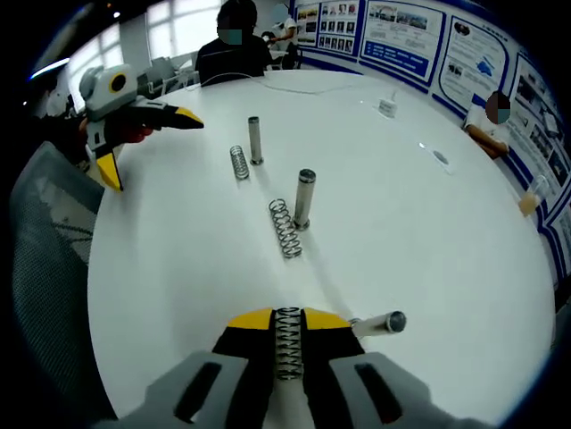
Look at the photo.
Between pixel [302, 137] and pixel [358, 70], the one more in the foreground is pixel [302, 137].
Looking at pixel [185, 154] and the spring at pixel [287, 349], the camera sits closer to the spring at pixel [287, 349].
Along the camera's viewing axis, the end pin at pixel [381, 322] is 7.6cm out.
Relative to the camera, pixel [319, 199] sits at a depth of 18.4cm.
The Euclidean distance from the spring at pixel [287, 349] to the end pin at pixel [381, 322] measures 5.8cm.
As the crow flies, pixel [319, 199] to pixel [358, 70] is 297.0cm.
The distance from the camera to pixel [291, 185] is 19.3cm.
